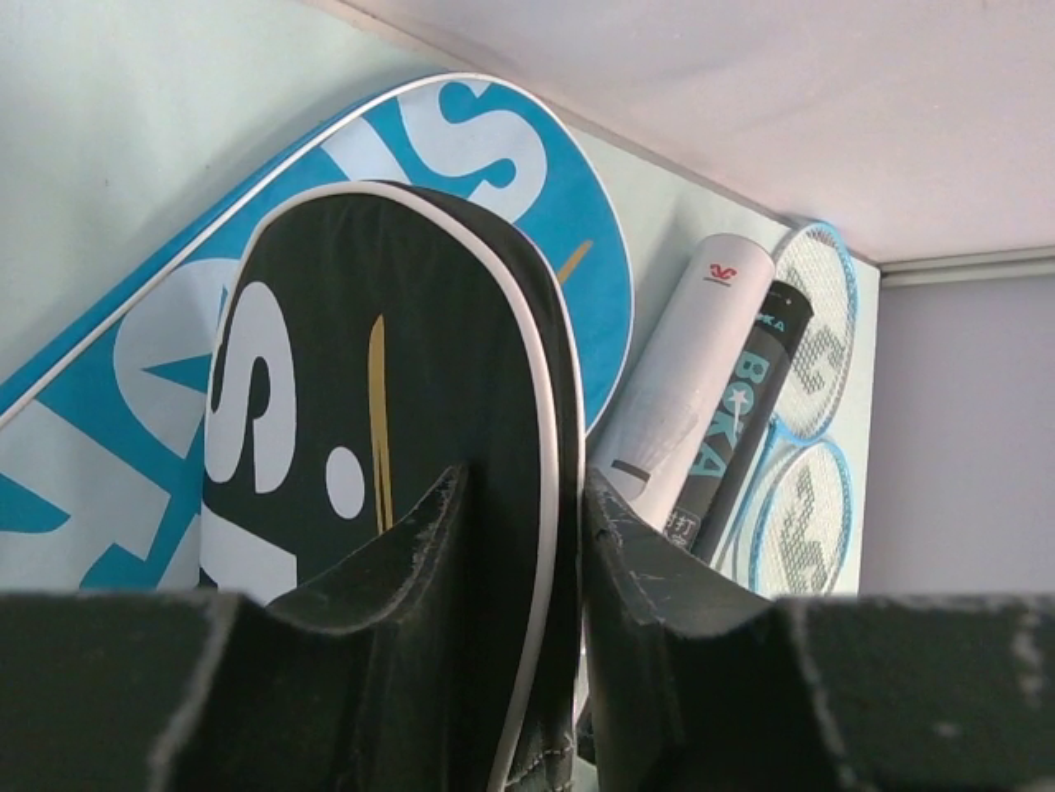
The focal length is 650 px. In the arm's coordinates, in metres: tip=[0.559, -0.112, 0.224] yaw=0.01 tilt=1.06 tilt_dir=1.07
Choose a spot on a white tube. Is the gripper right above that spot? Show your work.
White tube: at (684, 380)
Spot straight below the gripper: (249, 435)
Gap right in the image: about 0.276 m
Gap up in the image: about 0.025 m
Image right, in the arm's axes = (cos(yaw), sin(yaw)) = (cos(0.01), sin(0.01)) = (1.000, 0.010)
Image up, in the arm's axes = (-sin(yaw), cos(yaw)) = (-0.010, 1.000)
Move = gap right * image right + gap up * image up = 0.276 * (1.000, 0.010) + 0.025 * (-0.010, 1.000) = (0.276, 0.028) m
New position = tip + move = (0.559, -0.112) + (0.276, 0.028) = (0.835, -0.084) m
Length of the move = sqrt(0.276^2 + 0.028^2) = 0.277 m
Lined up (within 0.02 m)? 0.277 >= 0.02, so no
